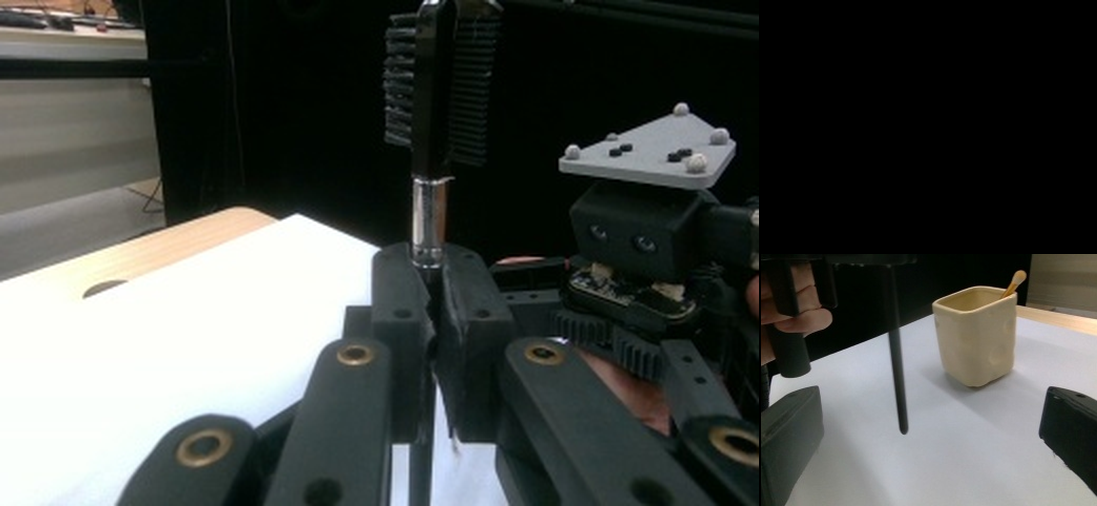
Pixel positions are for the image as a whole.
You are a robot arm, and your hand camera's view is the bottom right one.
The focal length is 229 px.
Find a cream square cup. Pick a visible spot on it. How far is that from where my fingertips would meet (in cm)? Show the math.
Where the fingertips would meet: at (927, 392), depth ≈ 11.2 cm
Cream square cup: at (975, 333), depth ≈ 25.9 cm
Ahead = object depth - fingertip depth = 25.9 - 11.2 = 14.7 cm
Right of the fingertips ≈ 6.6 cm
Down from the fingertips ≈ -5.9 cm
Straight-line distance = √(ahead² + right² + down²) = √(14.7² + 6.6² + (-5.9)²) = 17.2 cm
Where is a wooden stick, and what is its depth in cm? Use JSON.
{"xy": [1014, 281], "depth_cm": 25.6}
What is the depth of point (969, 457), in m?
0.226
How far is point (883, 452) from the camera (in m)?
0.256
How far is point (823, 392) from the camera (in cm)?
39.3
